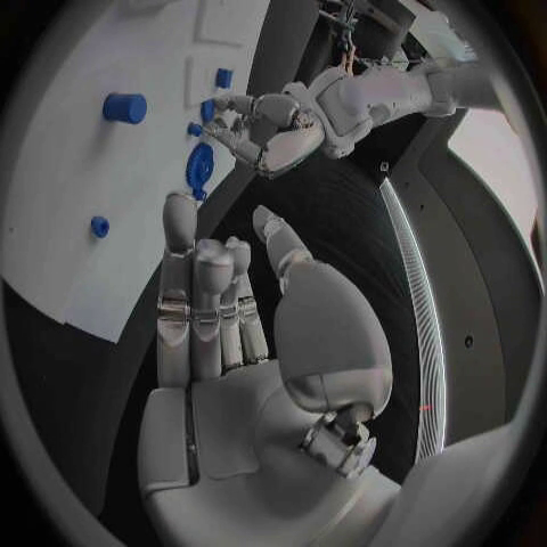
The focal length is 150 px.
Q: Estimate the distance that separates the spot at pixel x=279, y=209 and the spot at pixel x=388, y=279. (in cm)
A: Close to 109.4 cm.
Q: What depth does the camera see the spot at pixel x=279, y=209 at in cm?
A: It's about 100.5 cm away.
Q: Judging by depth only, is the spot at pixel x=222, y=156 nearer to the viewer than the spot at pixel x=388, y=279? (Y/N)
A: Y
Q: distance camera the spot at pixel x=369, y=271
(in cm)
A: About 110.1 cm.
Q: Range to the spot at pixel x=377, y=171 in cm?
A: 195.0 cm from the camera.
